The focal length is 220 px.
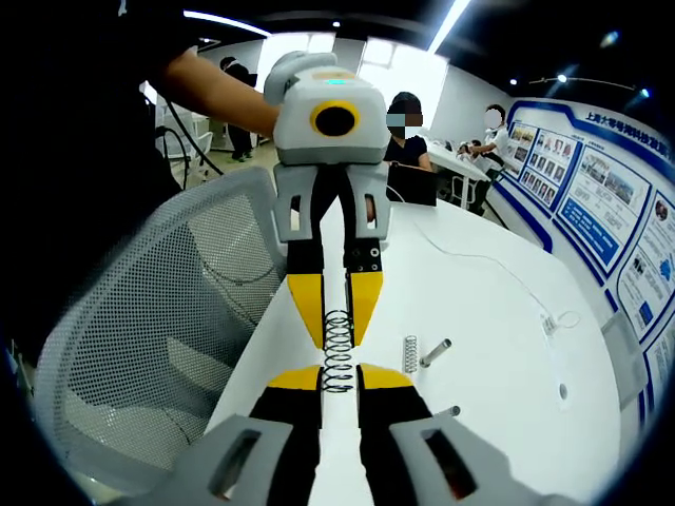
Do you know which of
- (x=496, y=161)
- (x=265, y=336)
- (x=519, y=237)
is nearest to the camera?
(x=265, y=336)

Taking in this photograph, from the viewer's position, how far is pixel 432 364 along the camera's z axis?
0.852 ft

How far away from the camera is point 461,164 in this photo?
5.799 feet

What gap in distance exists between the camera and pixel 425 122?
11.458 feet

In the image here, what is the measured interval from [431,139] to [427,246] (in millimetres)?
3687

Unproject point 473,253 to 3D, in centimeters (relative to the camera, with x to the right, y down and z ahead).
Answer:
(34.0, -1.8, 50.3)

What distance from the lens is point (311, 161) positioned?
144 millimetres

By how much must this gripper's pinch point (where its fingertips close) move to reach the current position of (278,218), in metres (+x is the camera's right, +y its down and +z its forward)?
(-0.045, -0.089, 0.015)

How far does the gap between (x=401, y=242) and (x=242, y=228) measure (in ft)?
1.057

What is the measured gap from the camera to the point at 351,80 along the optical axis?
94mm

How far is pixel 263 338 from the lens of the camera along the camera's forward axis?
0.811 feet

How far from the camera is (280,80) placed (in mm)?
102

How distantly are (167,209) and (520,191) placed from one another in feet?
12.803

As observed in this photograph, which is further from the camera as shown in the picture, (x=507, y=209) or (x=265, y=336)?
(x=507, y=209)

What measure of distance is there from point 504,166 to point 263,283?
2.926 m

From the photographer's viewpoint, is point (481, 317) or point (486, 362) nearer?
point (486, 362)

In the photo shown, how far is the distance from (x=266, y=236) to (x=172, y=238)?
5.95 inches

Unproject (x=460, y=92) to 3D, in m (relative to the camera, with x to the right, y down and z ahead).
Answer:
(2.287, -3.235, 2.879)

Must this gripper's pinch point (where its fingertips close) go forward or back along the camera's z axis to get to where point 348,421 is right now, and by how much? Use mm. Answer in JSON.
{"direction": "forward", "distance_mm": 66}

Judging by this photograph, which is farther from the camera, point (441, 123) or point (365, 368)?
point (441, 123)

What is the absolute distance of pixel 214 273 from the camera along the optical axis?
25.4 cm

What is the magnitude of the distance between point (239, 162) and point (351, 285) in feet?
10.483

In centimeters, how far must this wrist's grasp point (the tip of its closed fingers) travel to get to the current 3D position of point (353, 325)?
2.4

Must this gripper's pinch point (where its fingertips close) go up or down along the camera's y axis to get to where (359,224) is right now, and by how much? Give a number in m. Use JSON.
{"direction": "up", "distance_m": 0.085}

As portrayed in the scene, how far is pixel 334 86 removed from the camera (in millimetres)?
92

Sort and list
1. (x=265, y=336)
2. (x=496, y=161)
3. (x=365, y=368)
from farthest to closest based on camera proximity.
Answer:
(x=496, y=161)
(x=265, y=336)
(x=365, y=368)

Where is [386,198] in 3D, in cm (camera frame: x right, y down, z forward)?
(3.1, -4.2, 14.6)
